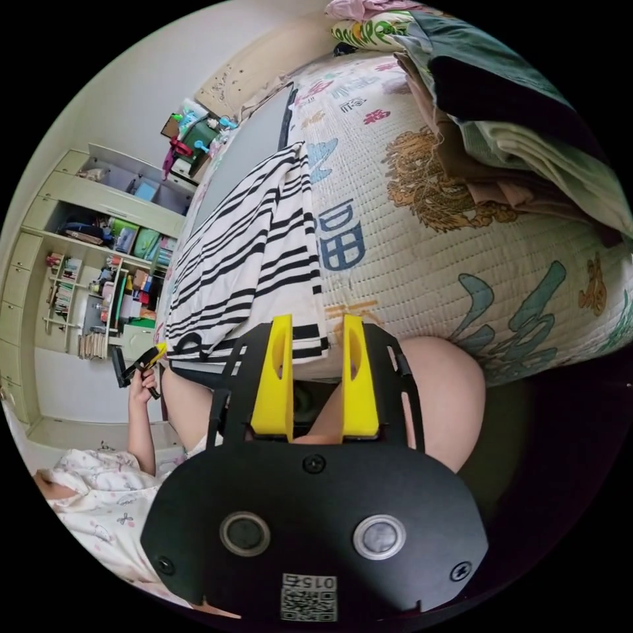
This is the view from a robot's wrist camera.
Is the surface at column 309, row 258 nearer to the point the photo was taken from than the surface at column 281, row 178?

Yes.

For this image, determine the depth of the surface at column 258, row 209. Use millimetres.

307

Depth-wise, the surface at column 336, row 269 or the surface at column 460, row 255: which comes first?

surface at column 460, row 255

